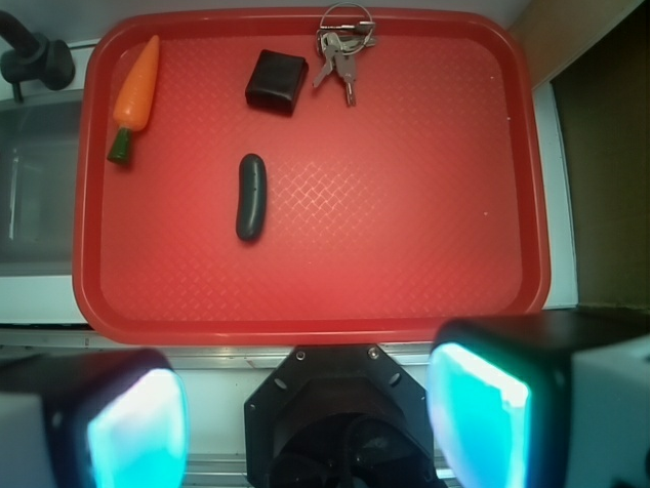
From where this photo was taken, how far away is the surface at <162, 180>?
29.9 centimetres
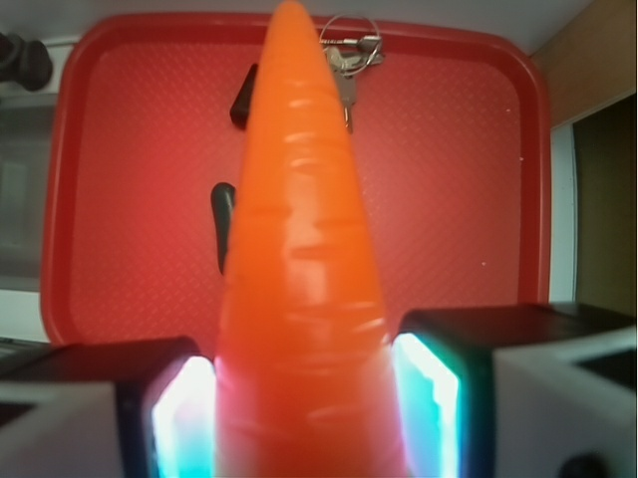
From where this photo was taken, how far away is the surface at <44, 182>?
28.0 centimetres
